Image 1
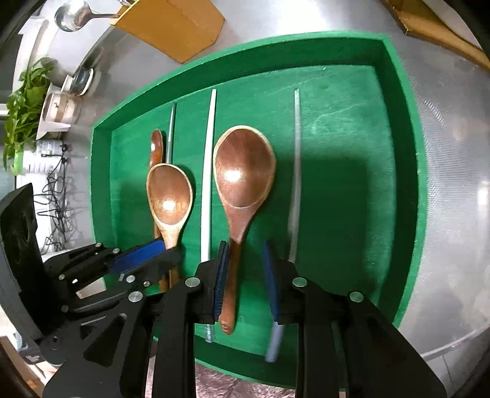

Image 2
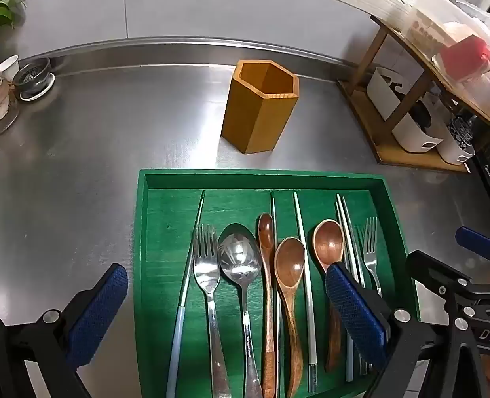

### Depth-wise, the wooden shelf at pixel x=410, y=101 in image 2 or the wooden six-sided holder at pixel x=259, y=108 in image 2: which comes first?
The wooden six-sided holder.

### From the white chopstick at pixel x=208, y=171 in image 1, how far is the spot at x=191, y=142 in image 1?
Looks like 3.4 centimetres.

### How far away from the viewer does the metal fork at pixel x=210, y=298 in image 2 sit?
Roughly 21.8 centimetres.

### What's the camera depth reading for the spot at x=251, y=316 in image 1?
Somewhere near 14.2 centimetres.

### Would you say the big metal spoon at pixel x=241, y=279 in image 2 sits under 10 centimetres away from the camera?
no

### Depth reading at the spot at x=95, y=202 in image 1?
Somewhere near 18.6 centimetres.

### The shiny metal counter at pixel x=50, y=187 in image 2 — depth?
Around 23.6 centimetres.

